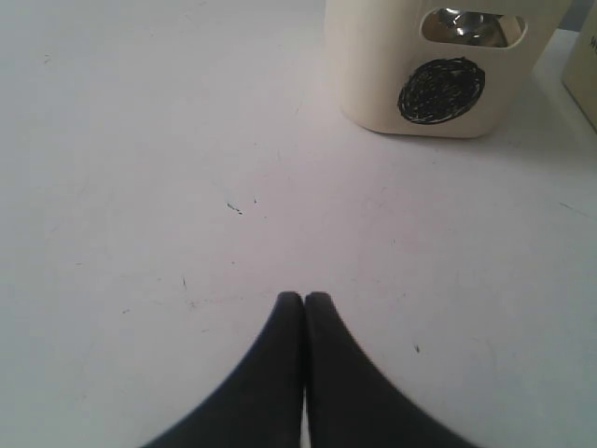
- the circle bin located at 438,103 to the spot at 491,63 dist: 0.05 metres
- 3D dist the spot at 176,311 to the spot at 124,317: 0.03 metres
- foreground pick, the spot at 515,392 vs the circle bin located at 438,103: the spot at 515,392
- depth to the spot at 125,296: 0.26 metres
